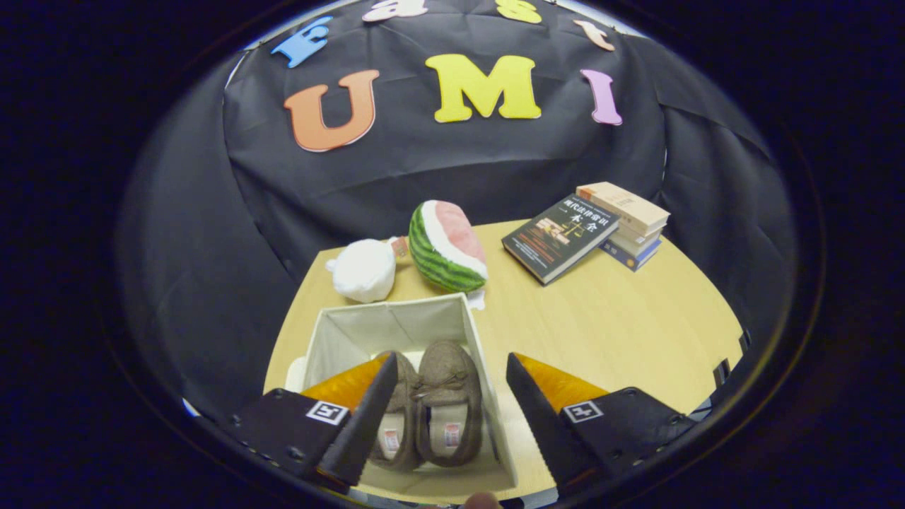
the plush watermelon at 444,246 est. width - 14.0 cm.
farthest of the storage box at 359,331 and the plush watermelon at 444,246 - The plush watermelon.
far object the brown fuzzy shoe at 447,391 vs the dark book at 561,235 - The dark book.
